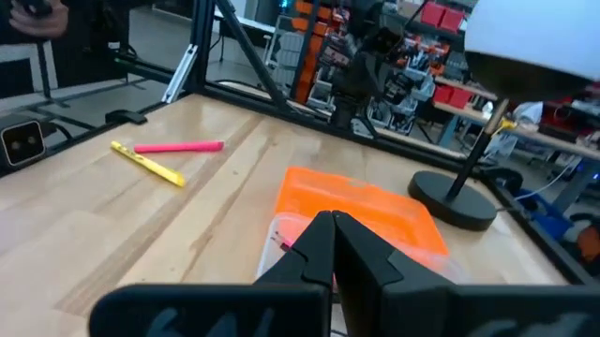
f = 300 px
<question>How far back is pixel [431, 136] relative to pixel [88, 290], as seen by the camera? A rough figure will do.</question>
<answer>305 centimetres.</answer>
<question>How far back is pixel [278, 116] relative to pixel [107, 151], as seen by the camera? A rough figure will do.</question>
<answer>30 centimetres.</answer>
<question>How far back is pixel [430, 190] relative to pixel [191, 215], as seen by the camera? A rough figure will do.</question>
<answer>18 centimetres.</answer>
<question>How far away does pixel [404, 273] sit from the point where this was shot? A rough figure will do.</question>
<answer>6 centimetres.</answer>
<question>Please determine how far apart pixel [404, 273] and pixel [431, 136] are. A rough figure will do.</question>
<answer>353 centimetres.</answer>
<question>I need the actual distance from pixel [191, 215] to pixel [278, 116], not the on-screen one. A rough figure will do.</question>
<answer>41 centimetres.</answer>
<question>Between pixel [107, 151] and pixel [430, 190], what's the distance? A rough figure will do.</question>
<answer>50 centimetres.</answer>
